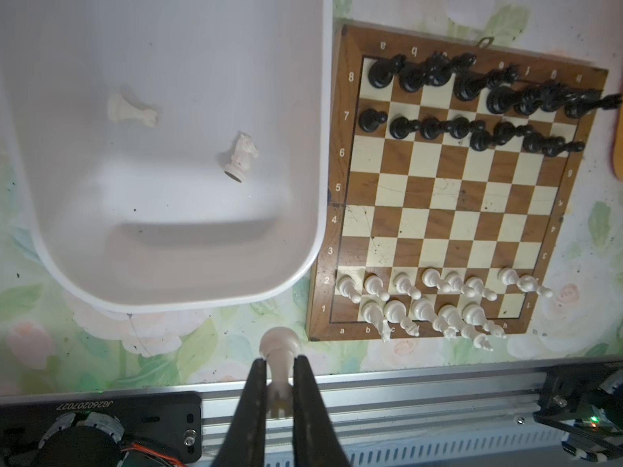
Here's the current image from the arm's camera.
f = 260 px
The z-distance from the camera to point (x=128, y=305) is 0.146 metres.
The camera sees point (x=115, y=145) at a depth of 0.175 metres.
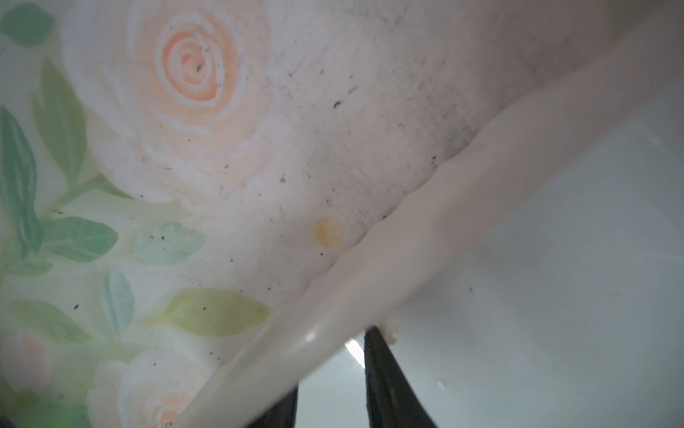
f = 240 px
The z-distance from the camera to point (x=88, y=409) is 0.140 metres.
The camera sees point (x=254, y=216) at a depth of 0.104 metres.
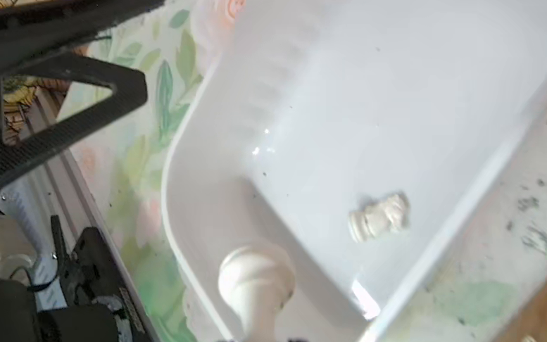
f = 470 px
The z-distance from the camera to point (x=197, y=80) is 0.390 metres.
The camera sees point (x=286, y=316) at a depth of 0.287 metres.
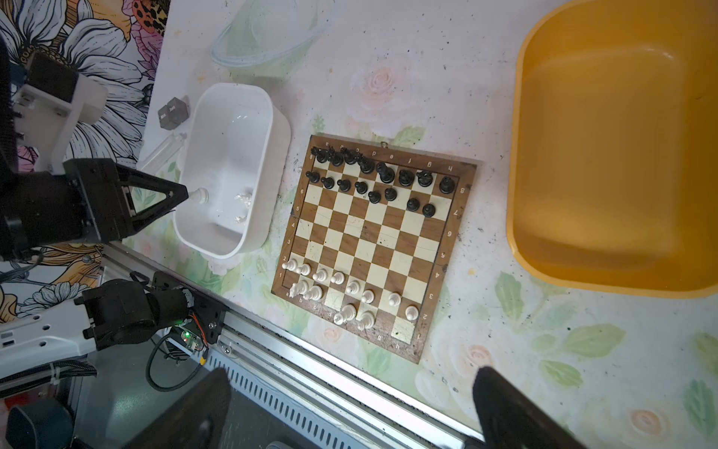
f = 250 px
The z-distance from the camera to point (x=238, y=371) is 0.438 metres.
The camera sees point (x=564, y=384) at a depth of 0.271 metres.
